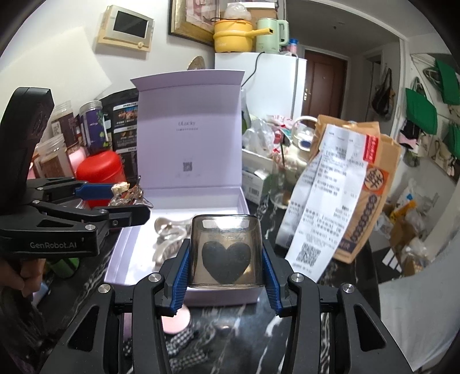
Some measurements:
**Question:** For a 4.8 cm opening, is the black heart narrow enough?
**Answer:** Yes

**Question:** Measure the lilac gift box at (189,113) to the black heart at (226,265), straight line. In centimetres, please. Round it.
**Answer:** 32

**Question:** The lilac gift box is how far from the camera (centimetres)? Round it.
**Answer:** 33

